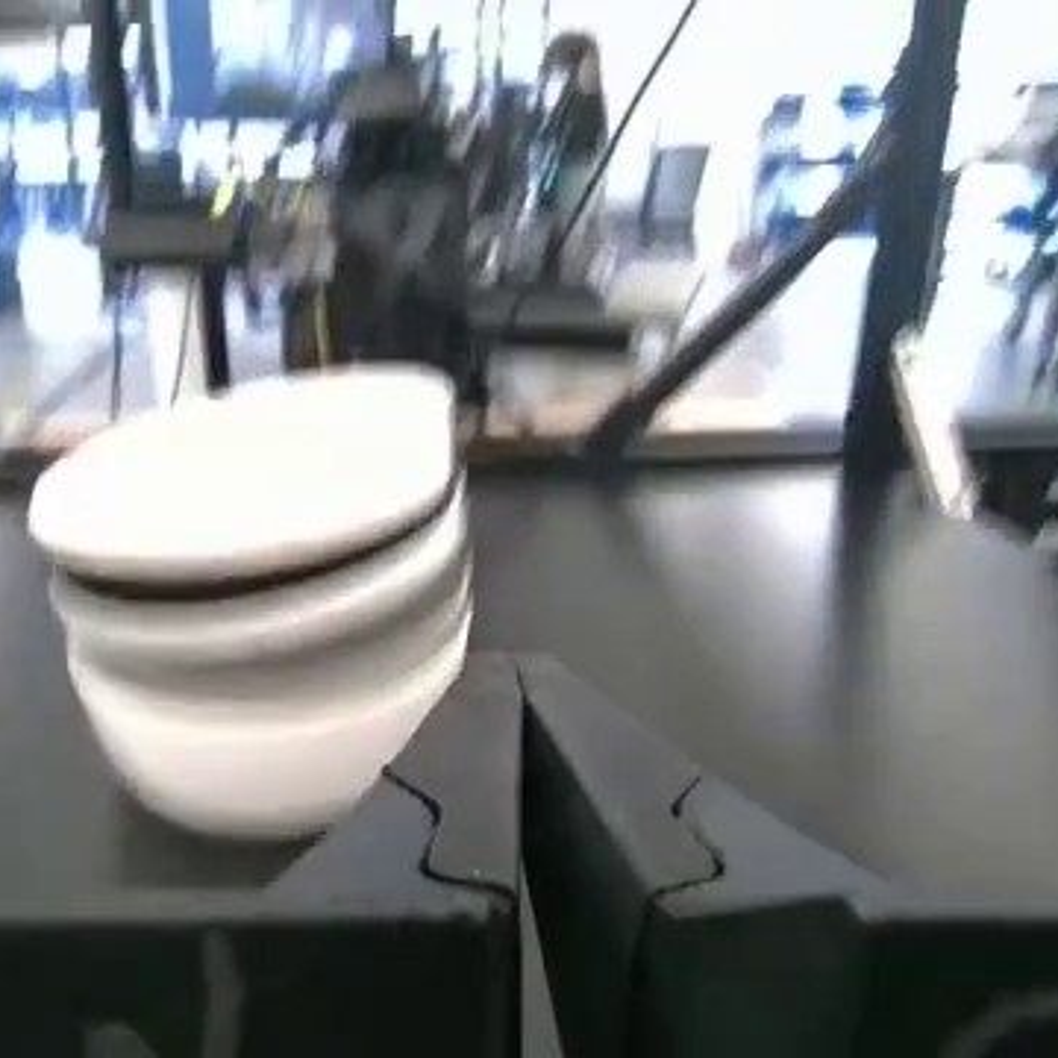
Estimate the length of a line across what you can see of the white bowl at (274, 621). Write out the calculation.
Real span ~ 14.4 cm
Edges: (67, 637), (465, 555)
Span in the image = sqrt((465 - 67)**2 + (637 - 555)**2) = 406 px
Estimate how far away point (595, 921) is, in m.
0.071
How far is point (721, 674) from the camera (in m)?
0.468
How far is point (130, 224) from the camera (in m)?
1.258
